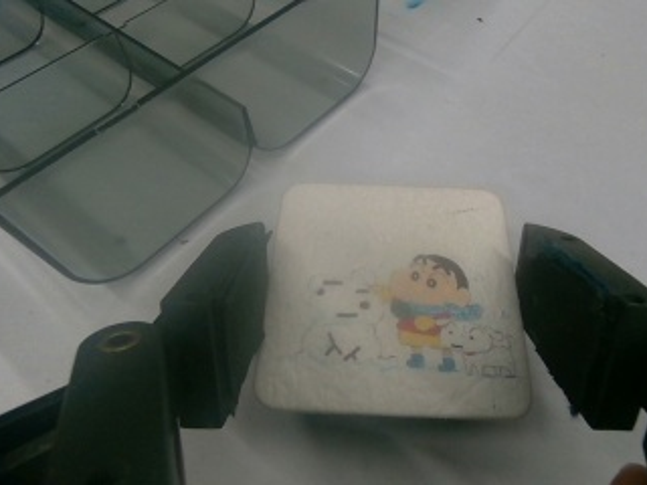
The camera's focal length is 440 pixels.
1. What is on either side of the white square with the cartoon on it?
The white square is between two dark gripper jaws.
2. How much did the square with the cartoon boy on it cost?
I can't tell its price from the photo.
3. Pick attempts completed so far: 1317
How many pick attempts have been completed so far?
1317 pick attempts have been completed so far.
4. Taking depth into account, what's the distance between the white square card seen at column 395, row 298 and pixel column 457, row 310, in inches?
0.5 inches
5. Determine whether pixel column 221, row 300 or pixel column 120, row 255 is closer to the camera.
pixel column 221, row 300
6. distance from pixel column 603, row 126 to pixel column 627, row 316, in inches?
4.3 inches
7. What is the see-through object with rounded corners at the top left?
A clear plastic divided tray
